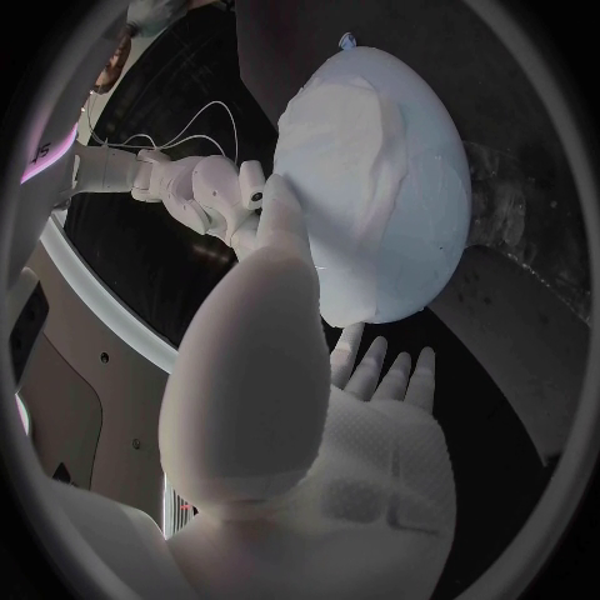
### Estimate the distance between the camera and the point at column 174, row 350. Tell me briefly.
Close to 1.39 meters.

